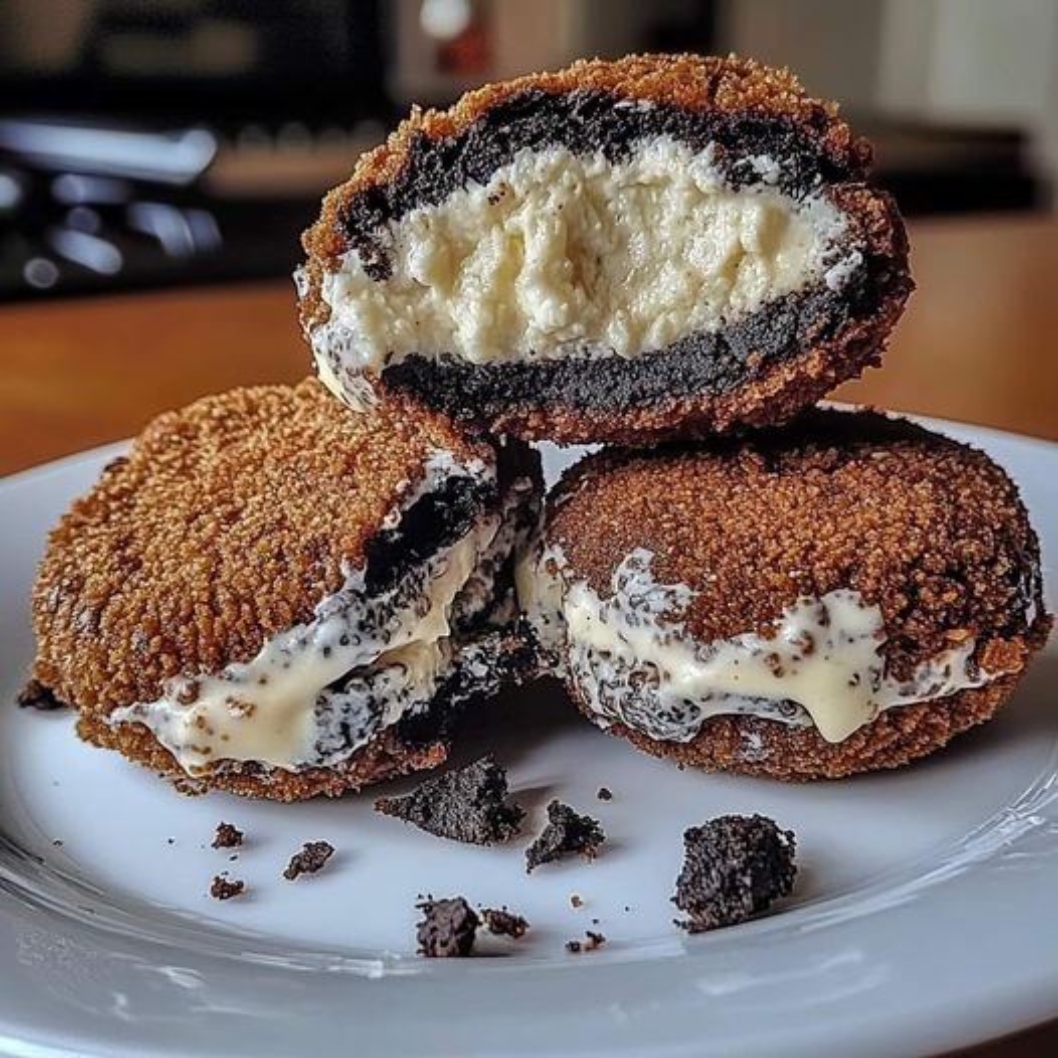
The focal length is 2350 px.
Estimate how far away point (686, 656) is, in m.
0.237
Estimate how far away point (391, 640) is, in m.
0.241
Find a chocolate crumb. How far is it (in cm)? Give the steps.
Position in the image: (461, 805)
Edges: (375, 805), (519, 805)
Size in pixels = 519 - 375 = 144 px
Actual size ≈ 1.5 cm
Distance = focal length × actual size / size in pixels = 2350 × 1.5 / 144 = 24.5 cm
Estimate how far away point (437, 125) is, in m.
0.251
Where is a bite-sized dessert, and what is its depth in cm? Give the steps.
Position in the image: (606, 254)
Edges: (298, 278), (902, 230)
Size in pixels = √((902 - 298)² + (278 - 230)²) = 606 px
Actual size ≈ 6.5 cm
Distance = focal length × actual size / size in pixels = 2350 × 6.5 / 606 = 25.2 cm
